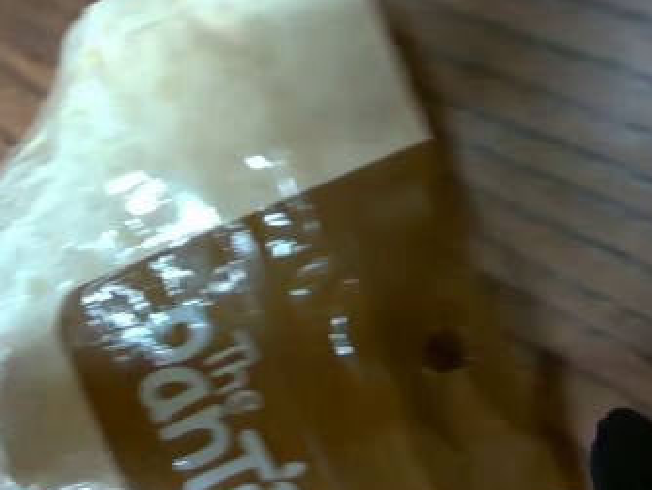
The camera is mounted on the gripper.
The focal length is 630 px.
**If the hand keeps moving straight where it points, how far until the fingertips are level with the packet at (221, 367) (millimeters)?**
That'd be 12 mm.

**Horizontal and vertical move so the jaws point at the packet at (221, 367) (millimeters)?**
11 mm to the left and 3 mm up.

